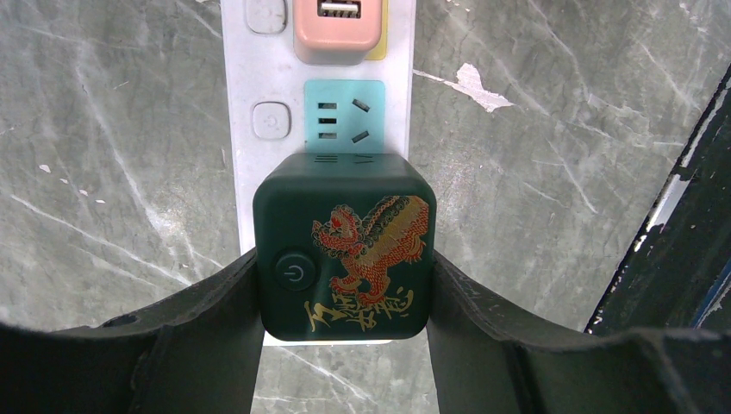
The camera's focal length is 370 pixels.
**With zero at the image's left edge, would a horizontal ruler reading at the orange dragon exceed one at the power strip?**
Yes.

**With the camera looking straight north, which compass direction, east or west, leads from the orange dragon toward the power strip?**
West.

